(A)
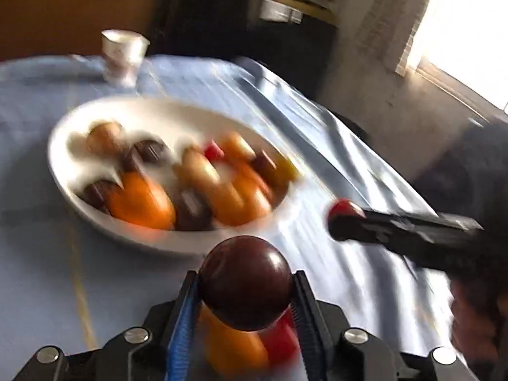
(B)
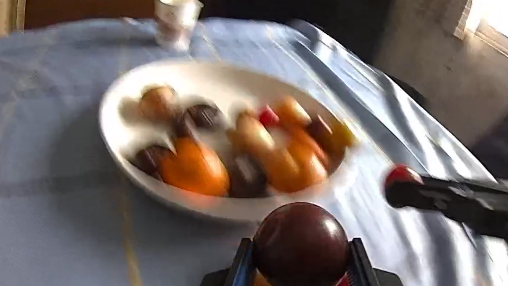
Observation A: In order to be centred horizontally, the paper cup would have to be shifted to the right.
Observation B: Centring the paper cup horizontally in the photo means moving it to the right.
